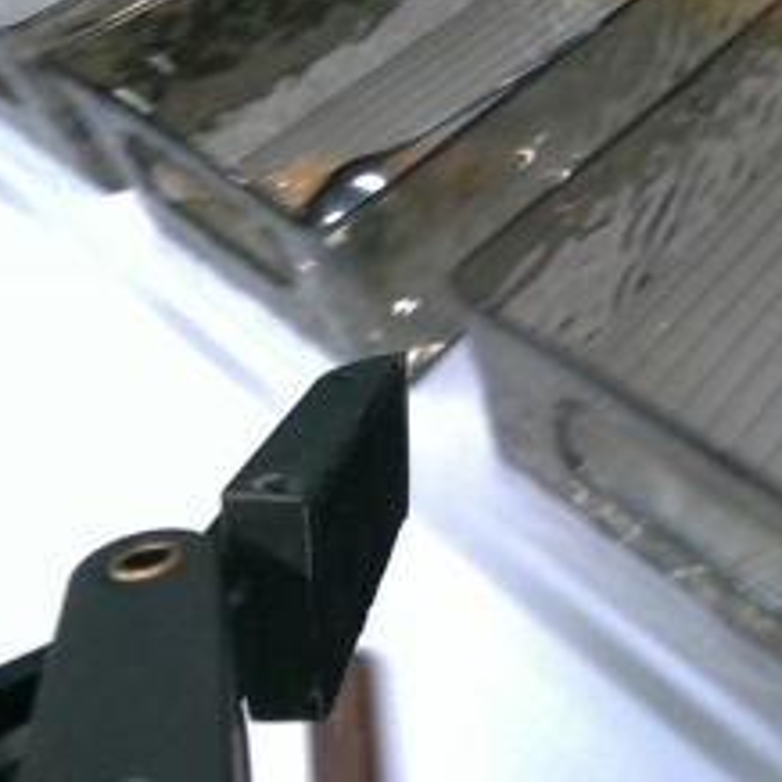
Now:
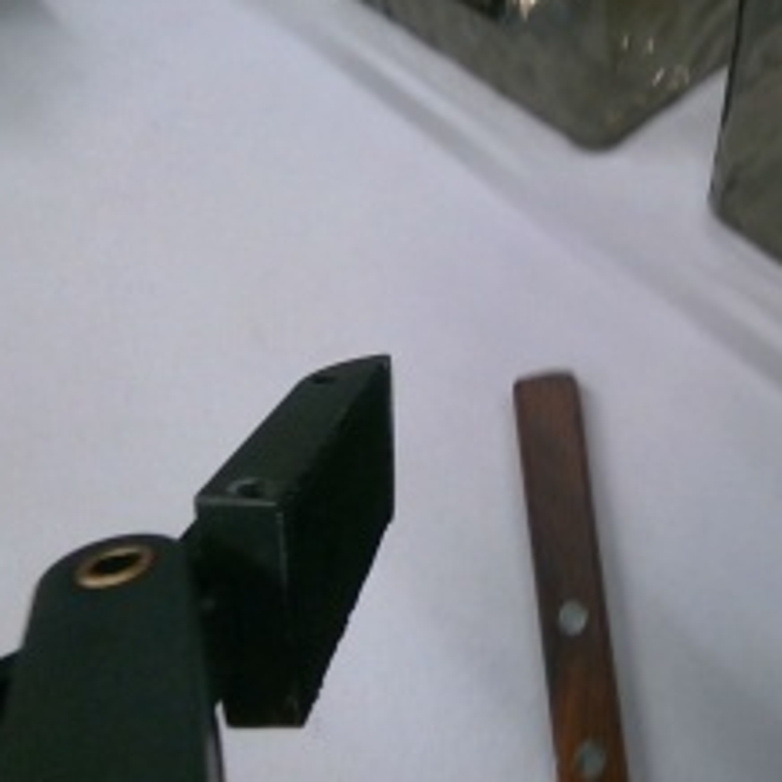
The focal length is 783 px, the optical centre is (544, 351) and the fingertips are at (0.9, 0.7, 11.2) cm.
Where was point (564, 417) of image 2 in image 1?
[346, 706]
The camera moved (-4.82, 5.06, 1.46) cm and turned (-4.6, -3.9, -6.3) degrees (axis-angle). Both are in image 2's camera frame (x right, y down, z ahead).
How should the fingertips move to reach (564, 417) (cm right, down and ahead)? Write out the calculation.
Same point in image 1: (346, 706)
Lens distortion: small
With the camera's turn undone = (346, 706) rotated by (4.6, 3.9, 6.3) degrees = (374, 608)
Parallax in y = 608 - 417 = 191 px
Pixels from centre = 608 - 351 = 257 px
Depth = (focal length * move down - pixels from centre * move ahead) / parallax = (783 * 5.06 - 257 * 1.46) / 191 = (3961.98 - 375.22) / 191 = 3586.76 / 191 = 18.8 cm
Right of the camera = (x - centre x) * depth / focal length = (564 - 544) * 18.8 / 783 = 0.5 cm
Down from the camera = (y - centre y) * depth / focal length = (417 - 351) * 18.8 / 783 = 1.6 cm
From the fingertips = (right, down, depth) - fingertips = (0.5, 1.6, 18.8) - (0.9, 0.7, 11.2) = (-0.4, 0.9, 7.6) cm
Is that point where the fingertips would close? no
